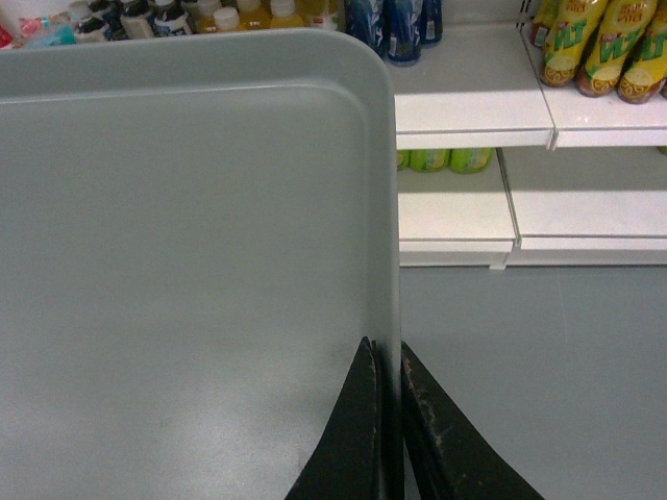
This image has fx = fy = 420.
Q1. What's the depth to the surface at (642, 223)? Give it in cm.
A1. 89.5 cm

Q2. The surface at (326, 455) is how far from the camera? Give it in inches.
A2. 2.5 in

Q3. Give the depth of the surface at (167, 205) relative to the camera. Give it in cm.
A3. 13.1 cm

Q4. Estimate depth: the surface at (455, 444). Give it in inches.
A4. 2.6 in

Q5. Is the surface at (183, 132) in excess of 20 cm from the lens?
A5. no

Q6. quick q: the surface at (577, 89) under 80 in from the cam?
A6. yes

